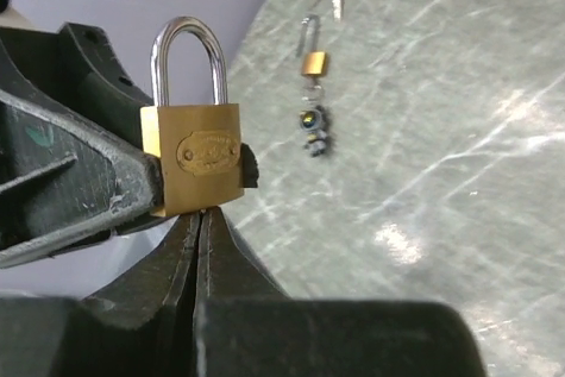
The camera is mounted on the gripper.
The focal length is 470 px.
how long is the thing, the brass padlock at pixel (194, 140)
2.3 in
